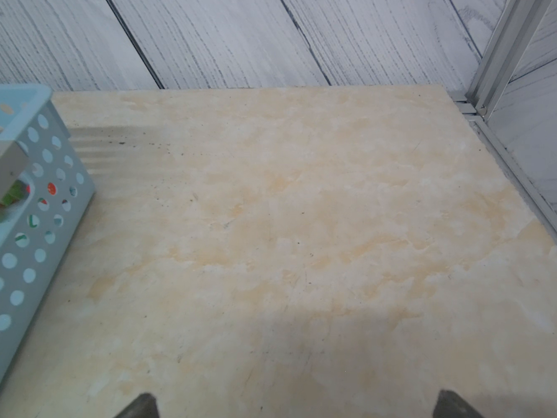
Depth of the surface at (124, 291) from the viewer? A rough figure will do. Answer in a sentence. Answer: Judging by eye, the surface at (124, 291) is 191 mm from the camera.
Next, the distance between the surface at (124, 291) and the surface at (460, 257). A rough figure will do. Answer in a sentence. Answer: A straight line from the surface at (124, 291) to the surface at (460, 257) would be 237 mm long.
Looking at this photo, what's the depth of the surface at (479, 163)? A rough figure will do. Answer in a sentence. Answer: In this image, the depth of the surface at (479, 163) is roughly 260 mm.
Let me know the depth of the surface at (171, 254). A rough figure will do. Answer in a sentence. Answer: The surface at (171, 254) has a depth from the camera of 210 mm.
Estimate the distance between the camera and the surface at (83, 261). A rough figure will do. Answer in a sentence. Answer: Relative to the camera, the surface at (83, 261) sits at a depth of 207 mm.
Depth of the surface at (444, 308) from the viewer? A rough figure will do. Answer in a sentence. Answer: The estimated depth of the surface at (444, 308) from the camera is 174 mm.
Tell me the distance between the surface at (479, 163) and the surface at (83, 261). A rough figure will do. Answer in a sentence. Answer: A straight line from the surface at (479, 163) to the surface at (83, 261) would be 343 mm long.
